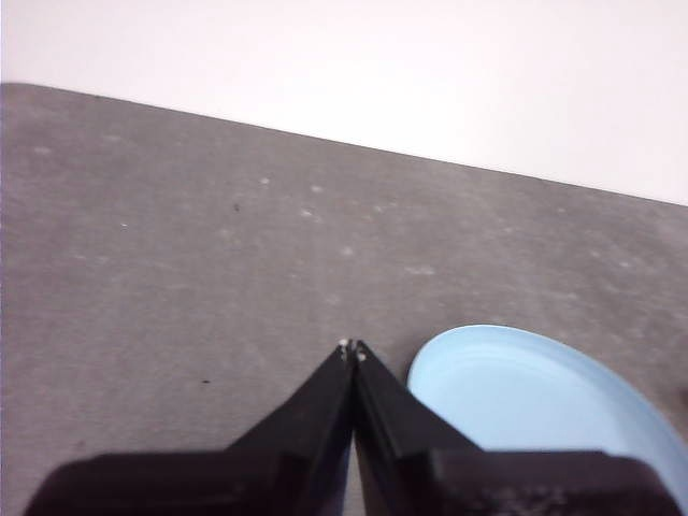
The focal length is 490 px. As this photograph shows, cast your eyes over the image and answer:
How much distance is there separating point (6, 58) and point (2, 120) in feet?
0.533

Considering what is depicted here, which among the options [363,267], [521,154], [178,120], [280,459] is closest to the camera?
[280,459]

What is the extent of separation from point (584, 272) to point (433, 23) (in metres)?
0.404

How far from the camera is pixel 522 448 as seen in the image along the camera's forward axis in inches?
13.11

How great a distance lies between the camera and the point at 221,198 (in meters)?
0.535

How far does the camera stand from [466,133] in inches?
31.76

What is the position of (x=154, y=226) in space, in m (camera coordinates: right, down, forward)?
(-0.185, -0.031, 0.458)

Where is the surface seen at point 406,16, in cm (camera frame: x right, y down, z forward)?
(7.7, -34.2, 69.3)

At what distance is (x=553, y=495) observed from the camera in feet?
0.170

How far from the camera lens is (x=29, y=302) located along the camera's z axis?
340mm

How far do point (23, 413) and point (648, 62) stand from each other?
0.905m

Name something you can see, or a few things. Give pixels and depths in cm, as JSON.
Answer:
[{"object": "plate", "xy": [526, 391], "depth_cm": 38.2}]

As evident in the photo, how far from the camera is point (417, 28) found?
703 mm

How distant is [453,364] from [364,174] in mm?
383

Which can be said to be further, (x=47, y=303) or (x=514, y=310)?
(x=514, y=310)

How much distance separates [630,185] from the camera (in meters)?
0.905

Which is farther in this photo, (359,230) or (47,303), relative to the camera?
(359,230)

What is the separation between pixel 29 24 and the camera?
0.641 meters
